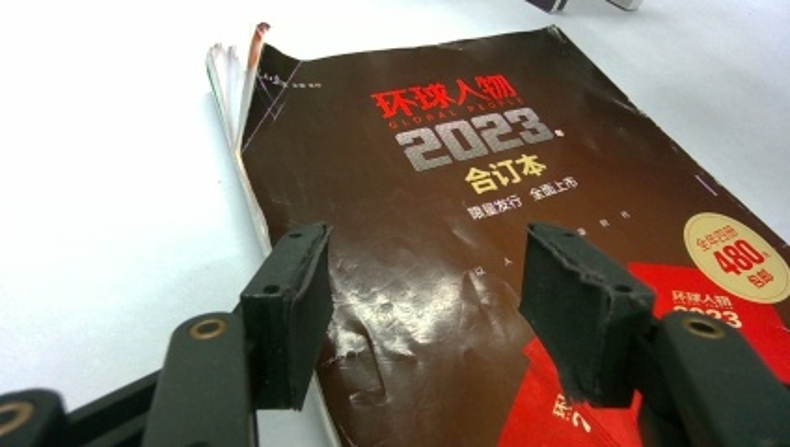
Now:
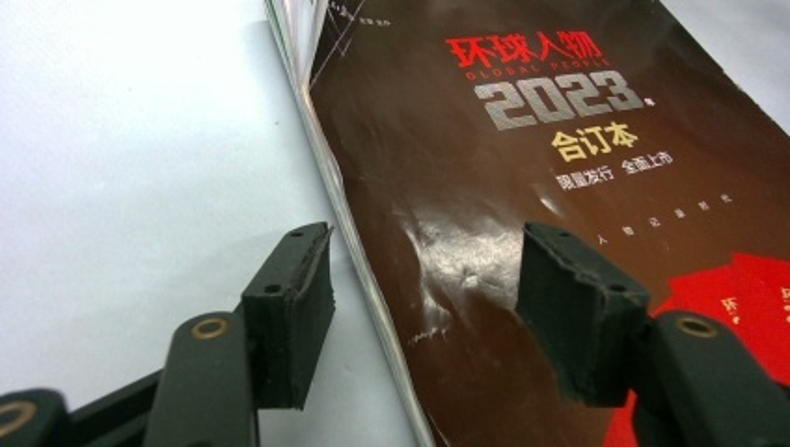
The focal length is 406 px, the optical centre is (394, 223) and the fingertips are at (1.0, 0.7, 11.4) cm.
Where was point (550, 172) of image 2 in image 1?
[462, 204]
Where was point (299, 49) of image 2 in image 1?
[232, 118]
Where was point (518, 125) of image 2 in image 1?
[435, 165]
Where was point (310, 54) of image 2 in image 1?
[241, 122]
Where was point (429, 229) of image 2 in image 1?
[348, 265]
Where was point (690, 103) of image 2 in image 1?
[597, 130]
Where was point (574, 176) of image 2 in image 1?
[485, 206]
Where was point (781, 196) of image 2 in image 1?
[676, 208]
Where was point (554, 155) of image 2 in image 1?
[467, 189]
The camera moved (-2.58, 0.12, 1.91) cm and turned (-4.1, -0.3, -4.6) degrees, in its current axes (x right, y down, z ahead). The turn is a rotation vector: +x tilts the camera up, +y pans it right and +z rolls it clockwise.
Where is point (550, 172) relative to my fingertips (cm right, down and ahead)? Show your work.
In image 1: (462, 204)
Lens distortion: small
Without the rotation = (462, 204) rotated by (4.1, 0.3, 4.6) degrees = (467, 180)
Disparity in x = 467 - 550 = -83 px
Pixels from centre = 467 - 394 = 73 px
Depth = (focal length · move right - pixels from centre · move ahead) / disparity = (406 · (-2.58) - 73 · 1.91) / (-83) = (-1047.48 - 139.43) / (-83) = -1186.91 / (-83) = 14.3 cm
Right of the camera = (x - centre x) · depth / focal length = (550 - 394) · 14.3 / 406 = 5.5 cm
Down from the camera = (y - centre y) · depth / focal length = (172 - 223) · 14.3 / 406 = -1.8 cm
Offset = (right, down, depth) - fingertips = (5.5, -1.8, 14.3) - (1.0, 0.7, 11.4) = (4.5, -2.5, 2.9) cm
Would closing now pinch that exact spot? no
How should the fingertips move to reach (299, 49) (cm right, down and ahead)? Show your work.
In image 1: (232, 118)
Lens distortion: small
Without the rotation = (232, 118) rotated by (4.1, 0.3, 4.6) degrees = (241, 74)
Disparity in x = 241 - 299 = -58 px
Pixels from centre = 241 - 394 = -153 px
Depth = (focal length · move right - pixels from centre · move ahead) / disparity = (406 · (-2.58) - (-153) · 1.91) / (-58) = (-1047.48 - (-292.23)) / (-58) = -755.25 / (-58) = 13.0 cm
Right of the camera = (x - centre x) · depth / focal length = (299 - 394) · 13.0 / 406 = -3.0 cm
Down from the camera = (y - centre y) · depth / focal length = (49 - 223) · 13.0 / 406 = -5.6 cm
Offset = (right, down, depth) - fingertips = (-3.0, -5.6, 13.0) - (1.0, 0.7, 11.4) = (-4.0, -6.3, 1.6) cm
Would closing now pinch that exact spot? no
